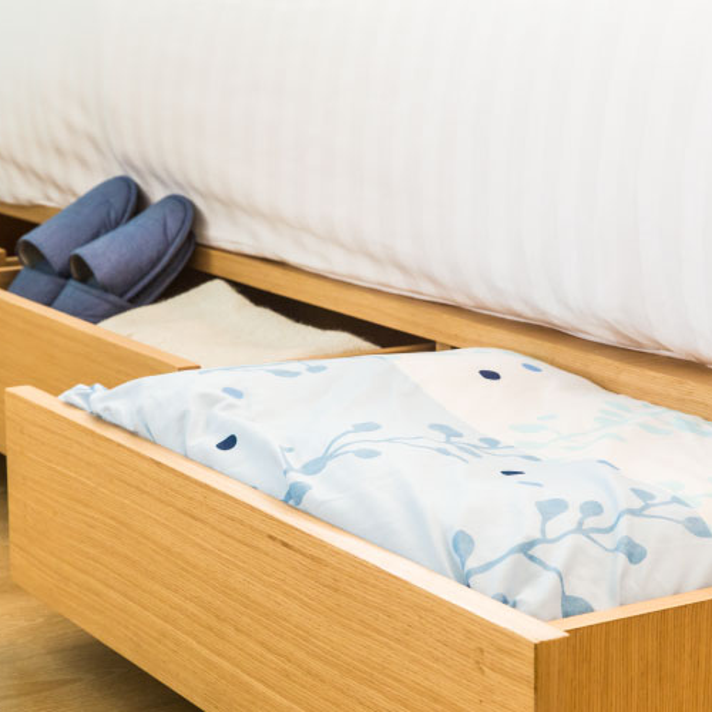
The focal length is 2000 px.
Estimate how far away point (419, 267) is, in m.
2.34
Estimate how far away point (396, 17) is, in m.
2.33
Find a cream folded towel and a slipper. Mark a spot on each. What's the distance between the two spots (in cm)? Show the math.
Cream folded towel: at (227, 331), depth ≈ 248.9 cm
Slipper: at (140, 252), depth ≈ 264.3 cm
Difference in the image plane ≈ 16.1 cm
Depth difference = 264.3 - 248.9 = 15.4 cm
Straight-line distance = √(difference in the image plane² + depth difference²) = √(16.1² + 15.4²) = 22.3 cm
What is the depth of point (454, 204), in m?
2.27
